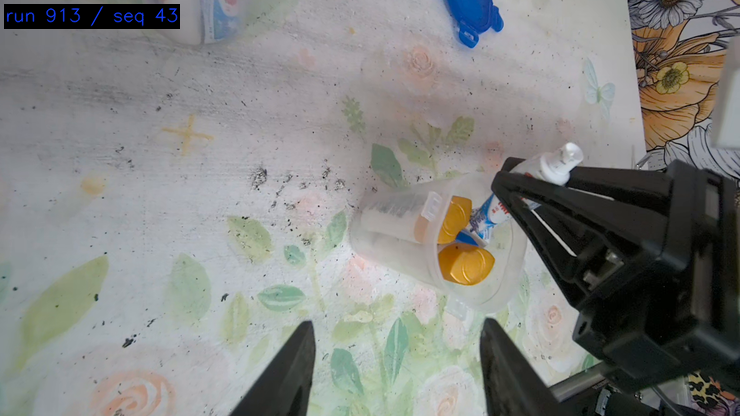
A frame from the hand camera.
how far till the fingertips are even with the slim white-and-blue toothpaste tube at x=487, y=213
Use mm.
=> 110 mm
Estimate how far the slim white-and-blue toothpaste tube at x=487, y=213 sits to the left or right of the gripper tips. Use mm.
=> right: 58 mm
